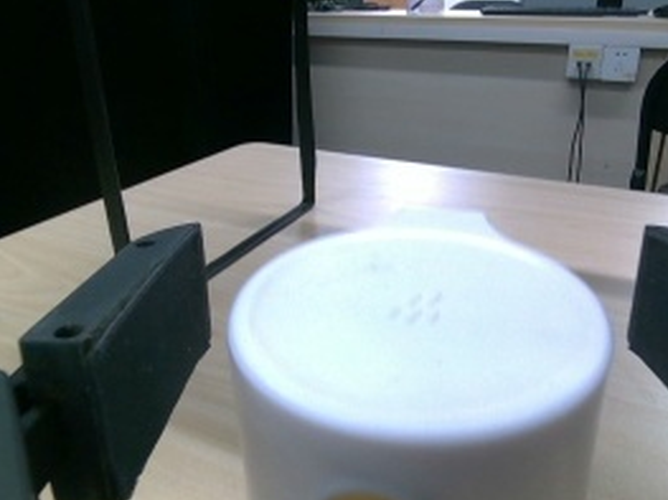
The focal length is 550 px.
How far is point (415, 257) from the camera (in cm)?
10.4
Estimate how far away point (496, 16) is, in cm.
149.4
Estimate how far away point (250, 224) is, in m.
0.45
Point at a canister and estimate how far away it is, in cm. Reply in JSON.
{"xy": [417, 384], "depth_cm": 7.2}
